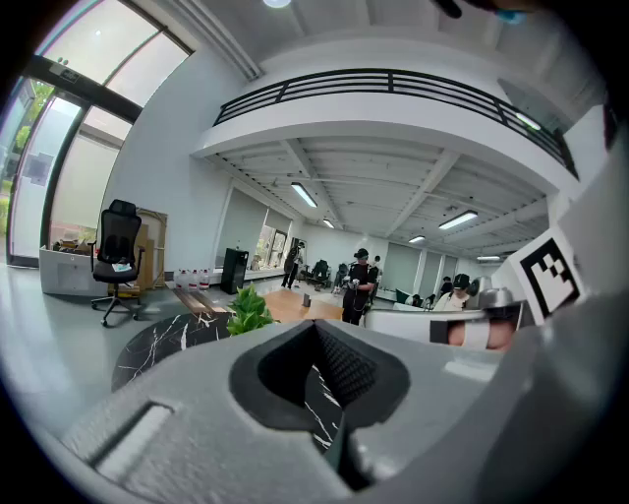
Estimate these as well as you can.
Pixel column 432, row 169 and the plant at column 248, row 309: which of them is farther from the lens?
pixel column 432, row 169
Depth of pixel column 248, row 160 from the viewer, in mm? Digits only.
2585
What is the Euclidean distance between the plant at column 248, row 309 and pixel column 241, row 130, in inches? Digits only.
83.6
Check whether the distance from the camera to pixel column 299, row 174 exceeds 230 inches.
No.
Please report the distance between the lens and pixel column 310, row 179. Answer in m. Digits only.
2.444
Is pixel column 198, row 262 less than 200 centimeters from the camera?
No.
